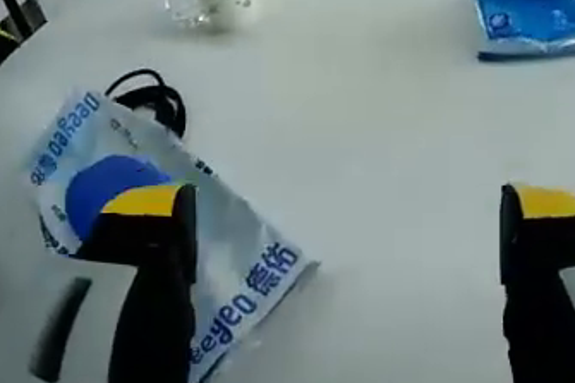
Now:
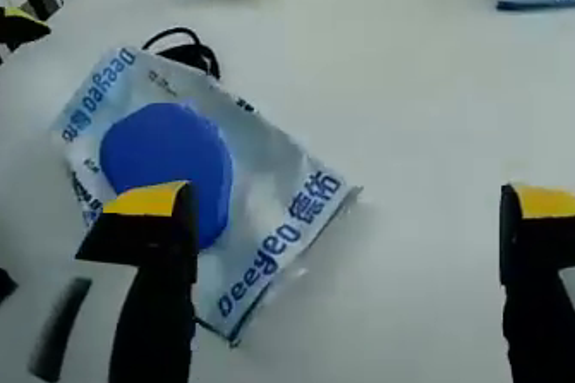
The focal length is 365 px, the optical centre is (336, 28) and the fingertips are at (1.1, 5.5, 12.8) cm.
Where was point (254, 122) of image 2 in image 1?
[213, 186]
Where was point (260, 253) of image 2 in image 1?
[216, 321]
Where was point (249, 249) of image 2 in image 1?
[206, 316]
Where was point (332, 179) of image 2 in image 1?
[289, 252]
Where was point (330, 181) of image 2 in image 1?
[288, 253]
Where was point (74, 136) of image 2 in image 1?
[42, 180]
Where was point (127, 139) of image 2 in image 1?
[93, 185]
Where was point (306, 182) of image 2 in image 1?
[263, 254]
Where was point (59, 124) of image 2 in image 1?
[27, 165]
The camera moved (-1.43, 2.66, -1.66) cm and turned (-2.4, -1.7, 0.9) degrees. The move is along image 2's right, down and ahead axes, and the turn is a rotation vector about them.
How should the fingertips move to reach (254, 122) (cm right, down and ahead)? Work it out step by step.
Same point in image 1: (213, 186)
Lens distortion: too large to triangulate
Estimated depth ≈ 20.6 cm
Right of the camera ≈ -4.8 cm
Down from the camera ≈ 5.6 cm
From the fingertips = (right, down, depth) - fingertips = (-4.8, 5.6, 20.6) - (1.1, 5.5, 12.8) = (-5.9, 0.1, 7.8) cm
Would closing now pinch that exact spot? no
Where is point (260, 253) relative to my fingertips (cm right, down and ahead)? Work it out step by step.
Same point in image 1: (216, 321)
Lens distortion: too large to triangulate
Estimated depth ≈ 14.7 cm
Right of the camera ≈ -3.7 cm
Down from the camera ≈ 10.7 cm
From the fingertips = (right, down, depth) - fingertips = (-3.7, 10.7, 14.7) - (1.1, 5.5, 12.8) = (-4.8, 5.2, 1.9) cm
Would closing now pinch that exact spot? no
